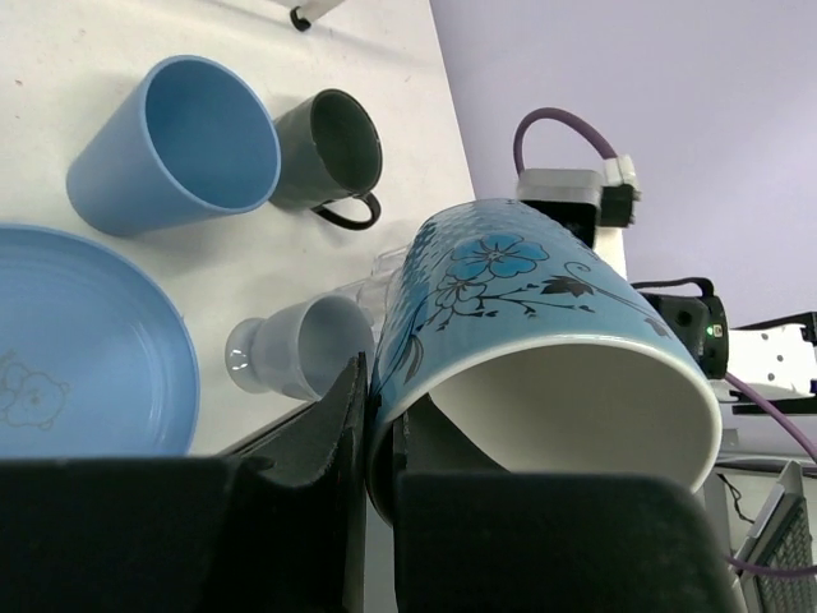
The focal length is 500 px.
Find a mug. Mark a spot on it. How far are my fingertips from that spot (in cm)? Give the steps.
Where the fingertips would meet: at (386, 369), depth ≈ 14.9 cm
Mug: at (517, 303), depth ≈ 10.9 cm
Forward = object depth − fingertip depth = 10.9 − 14.9 = -4.0 cm
Right of the fingertips ≈ 3.0 cm
Down from the fingertips ≈ -1.9 cm
Straight-line distance = √(forward² + right² + down²) = √((-4.0)² + 3.0² + (-1.9)²) = 5.3 cm
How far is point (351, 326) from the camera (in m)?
0.413
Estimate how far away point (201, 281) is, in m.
0.399
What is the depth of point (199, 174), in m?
0.341
